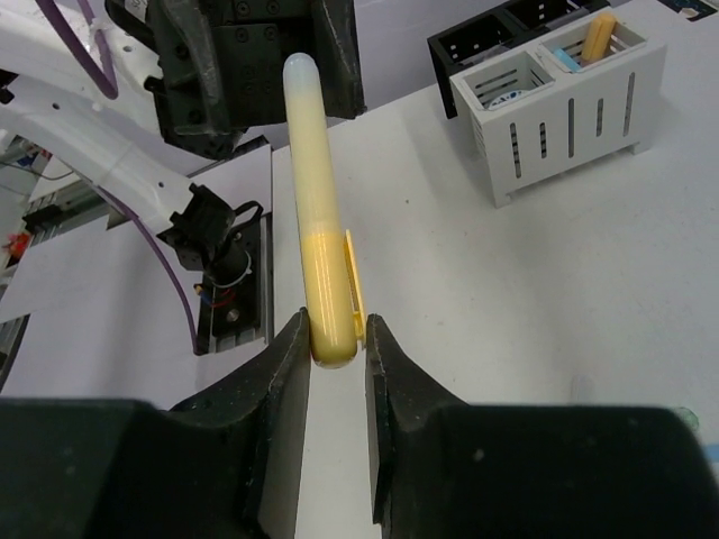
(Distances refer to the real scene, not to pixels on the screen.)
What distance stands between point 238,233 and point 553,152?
1.509 feet

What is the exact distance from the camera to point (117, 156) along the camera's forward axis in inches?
18.31

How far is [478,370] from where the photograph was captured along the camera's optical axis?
437 millimetres

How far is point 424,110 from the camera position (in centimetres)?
71.6

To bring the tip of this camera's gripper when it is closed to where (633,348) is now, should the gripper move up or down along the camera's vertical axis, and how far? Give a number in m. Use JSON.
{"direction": "down", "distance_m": 0.050}

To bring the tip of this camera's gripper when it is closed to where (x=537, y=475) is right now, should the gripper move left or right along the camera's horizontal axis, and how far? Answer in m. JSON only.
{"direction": "right", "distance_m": 0.019}

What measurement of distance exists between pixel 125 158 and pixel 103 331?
0.344 meters

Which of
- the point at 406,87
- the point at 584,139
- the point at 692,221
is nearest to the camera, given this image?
the point at 692,221

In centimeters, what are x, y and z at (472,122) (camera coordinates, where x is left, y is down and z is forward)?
(-12.9, -17.5, 50.2)

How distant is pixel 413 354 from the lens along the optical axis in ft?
1.551

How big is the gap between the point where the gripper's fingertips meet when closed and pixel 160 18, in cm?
17.3

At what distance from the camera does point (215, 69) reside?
0.170 m

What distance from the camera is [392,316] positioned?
0.511 metres

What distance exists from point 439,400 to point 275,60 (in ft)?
0.693

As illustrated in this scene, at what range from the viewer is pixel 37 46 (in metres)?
0.346

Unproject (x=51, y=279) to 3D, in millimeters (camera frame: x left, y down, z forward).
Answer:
(600, 6, 845)

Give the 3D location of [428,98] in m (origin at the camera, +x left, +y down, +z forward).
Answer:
(-0.115, -0.297, 0.731)

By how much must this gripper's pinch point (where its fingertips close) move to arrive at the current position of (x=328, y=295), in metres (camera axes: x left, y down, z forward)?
(0.003, -0.010, -0.014)

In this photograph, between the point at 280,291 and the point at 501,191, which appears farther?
the point at 280,291

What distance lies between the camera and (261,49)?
22.7 cm

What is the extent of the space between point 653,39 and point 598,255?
0.216 m

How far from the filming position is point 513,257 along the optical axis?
497 millimetres

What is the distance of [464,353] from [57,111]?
1.543 ft

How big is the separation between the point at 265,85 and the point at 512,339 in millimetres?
336

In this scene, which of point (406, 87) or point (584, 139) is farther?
point (406, 87)

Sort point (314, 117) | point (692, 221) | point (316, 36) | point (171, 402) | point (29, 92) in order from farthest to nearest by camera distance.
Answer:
point (171, 402) > point (692, 221) > point (29, 92) > point (316, 36) > point (314, 117)

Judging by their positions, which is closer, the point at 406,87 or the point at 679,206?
the point at 679,206
